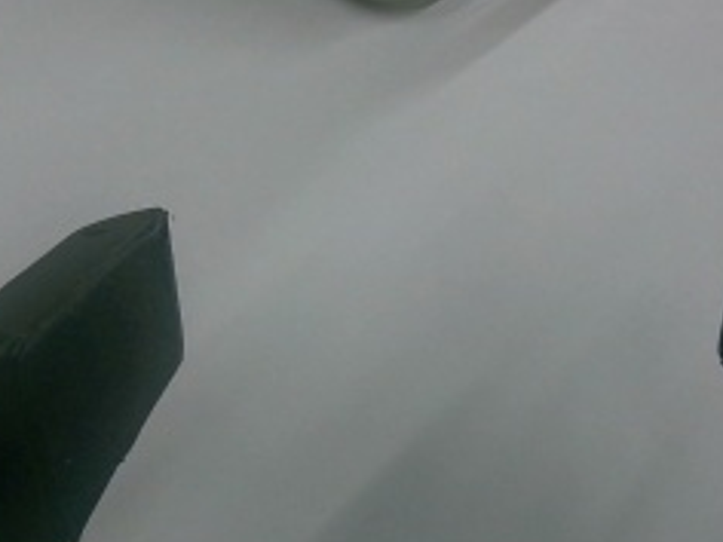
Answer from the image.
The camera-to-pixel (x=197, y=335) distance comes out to 15.3cm.
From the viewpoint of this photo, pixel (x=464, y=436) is 12.9cm away.
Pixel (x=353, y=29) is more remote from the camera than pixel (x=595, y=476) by 9.7cm.
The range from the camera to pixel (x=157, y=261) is 9.4cm.
